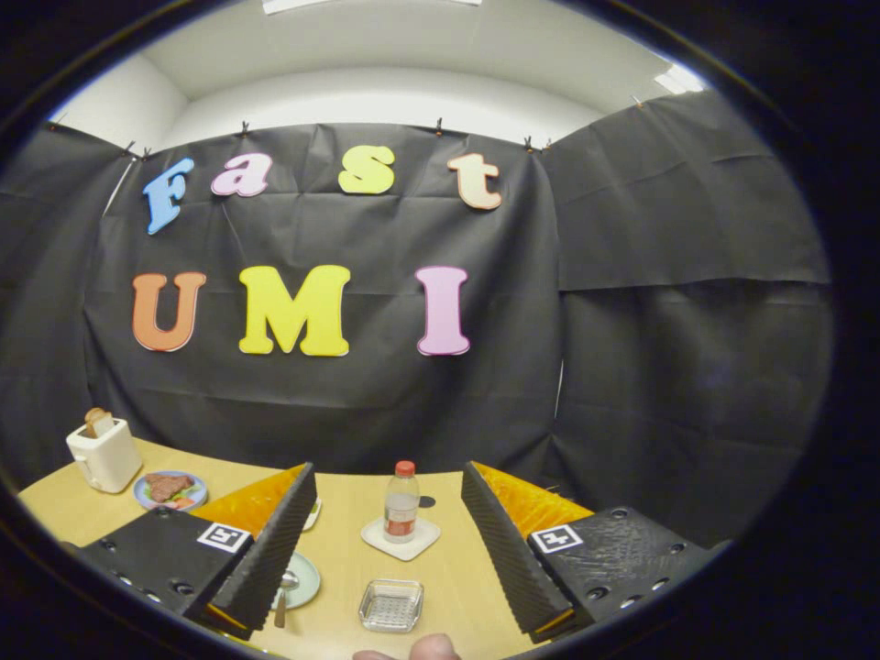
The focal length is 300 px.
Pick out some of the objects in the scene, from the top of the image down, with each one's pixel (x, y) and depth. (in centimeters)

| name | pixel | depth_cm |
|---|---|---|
| colorful foam letter | [367, 170] | 81.4 |
| colorful foam letter | [472, 170] | 84.8 |
| colorful foam letter | [245, 175] | 76.2 |
| black curtain | [381, 203] | 82.6 |
| colorful foam letter | [317, 303] | 81.6 |
| colorful foam letter | [443, 335] | 86.2 |
| plastic bottle | [401, 497] | 40.8 |

